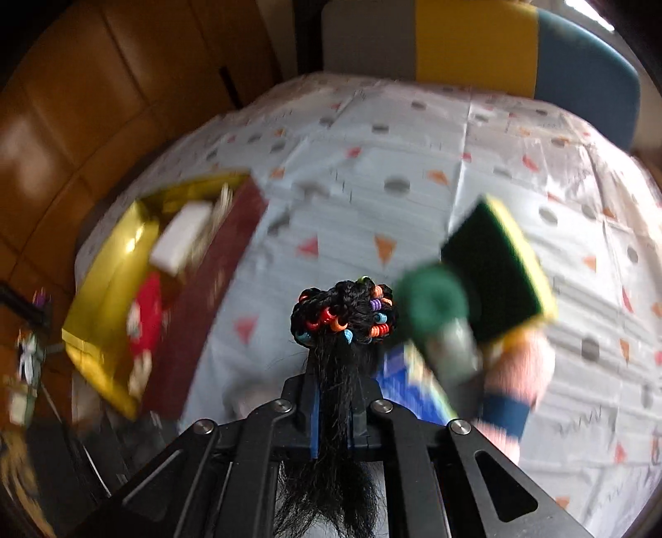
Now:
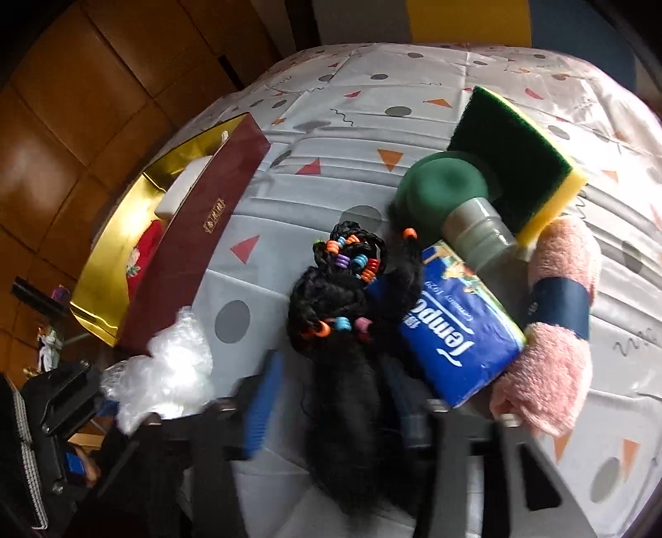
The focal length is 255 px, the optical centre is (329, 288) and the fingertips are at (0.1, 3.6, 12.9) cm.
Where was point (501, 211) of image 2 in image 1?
[475, 326]
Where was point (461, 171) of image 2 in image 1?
[448, 294]
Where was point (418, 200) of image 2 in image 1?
[407, 317]
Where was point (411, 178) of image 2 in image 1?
[403, 292]
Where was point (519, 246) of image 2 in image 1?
[484, 357]
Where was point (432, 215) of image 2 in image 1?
[417, 333]
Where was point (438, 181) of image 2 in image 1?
[427, 301]
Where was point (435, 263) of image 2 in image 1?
[402, 373]
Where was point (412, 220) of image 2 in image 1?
[399, 328]
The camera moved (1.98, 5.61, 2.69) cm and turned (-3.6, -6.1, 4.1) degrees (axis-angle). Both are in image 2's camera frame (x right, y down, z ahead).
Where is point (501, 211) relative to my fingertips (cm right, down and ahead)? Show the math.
Match in image 1: (475, 326)
Lens distortion: too large to triangulate
Estimated depth: about 11.9 cm
Right of the camera: about 10.1 cm
Down from the camera: about -4.5 cm
From the fingertips = (right, down, depth) - fingertips = (10.1, -4.5, 11.9) - (0.1, 3.6, 12.9) = (10.0, -8.1, -1.0) cm
Is that point where the fingertips would close? no
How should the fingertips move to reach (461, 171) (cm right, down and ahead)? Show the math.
Match in image 1: (448, 294)
Lens distortion: too large to triangulate
Estimated depth: about 12.5 cm
Right of the camera: about 7.9 cm
Down from the camera: about -7.0 cm
From the fingertips = (right, down, depth) - fingertips = (7.9, -7.0, 12.5) - (0.1, 3.6, 12.9) = (7.8, -10.6, -0.4) cm
Is that point where the fingertips would close? no
